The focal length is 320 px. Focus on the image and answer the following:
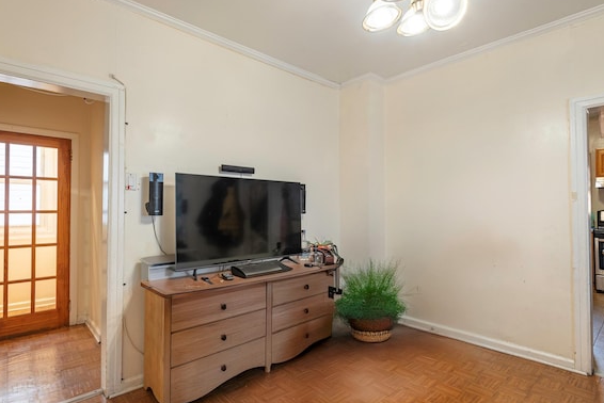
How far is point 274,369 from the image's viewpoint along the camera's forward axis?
102 inches

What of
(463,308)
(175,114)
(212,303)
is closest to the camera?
(212,303)

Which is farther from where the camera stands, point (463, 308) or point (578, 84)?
point (463, 308)

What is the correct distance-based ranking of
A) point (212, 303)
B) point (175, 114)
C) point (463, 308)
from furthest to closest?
point (463, 308)
point (175, 114)
point (212, 303)

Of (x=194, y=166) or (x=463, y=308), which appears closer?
(x=194, y=166)

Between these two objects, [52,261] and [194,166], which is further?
[52,261]

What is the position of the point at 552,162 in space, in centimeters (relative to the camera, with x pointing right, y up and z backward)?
(210, 33, -276)

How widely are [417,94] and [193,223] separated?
9.19ft

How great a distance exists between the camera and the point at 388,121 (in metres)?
3.88

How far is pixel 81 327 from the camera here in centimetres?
349

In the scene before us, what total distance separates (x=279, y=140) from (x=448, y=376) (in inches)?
103

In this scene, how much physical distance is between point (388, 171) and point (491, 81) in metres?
1.32

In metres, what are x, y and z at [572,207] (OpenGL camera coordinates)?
(2.17, -0.05, -2.63)

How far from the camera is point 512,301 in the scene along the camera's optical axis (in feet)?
9.68

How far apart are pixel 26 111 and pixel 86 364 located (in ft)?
8.59

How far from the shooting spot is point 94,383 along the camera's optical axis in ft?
7.83

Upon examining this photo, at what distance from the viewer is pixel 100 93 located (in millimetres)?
2253

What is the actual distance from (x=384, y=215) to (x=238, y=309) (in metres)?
2.21

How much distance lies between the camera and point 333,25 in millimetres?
2742

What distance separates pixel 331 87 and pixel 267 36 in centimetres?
127

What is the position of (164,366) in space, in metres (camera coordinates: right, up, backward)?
(-0.85, -1.02, -1.96)

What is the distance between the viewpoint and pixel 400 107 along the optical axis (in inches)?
149

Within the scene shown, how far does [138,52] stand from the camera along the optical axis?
2.45 m
